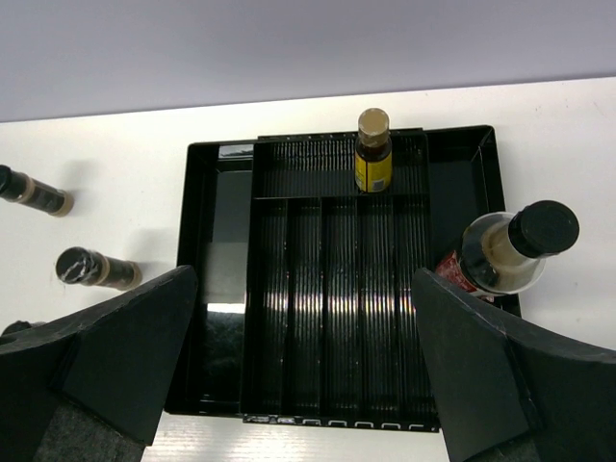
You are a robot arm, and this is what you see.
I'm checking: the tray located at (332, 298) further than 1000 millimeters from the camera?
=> no
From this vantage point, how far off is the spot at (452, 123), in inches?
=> around 19.7 inches
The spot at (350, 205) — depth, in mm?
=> around 483 millimeters
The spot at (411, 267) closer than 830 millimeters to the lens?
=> yes
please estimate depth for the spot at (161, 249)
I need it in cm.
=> around 50.9 centimeters
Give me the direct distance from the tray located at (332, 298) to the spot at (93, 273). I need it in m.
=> around 0.272 meters
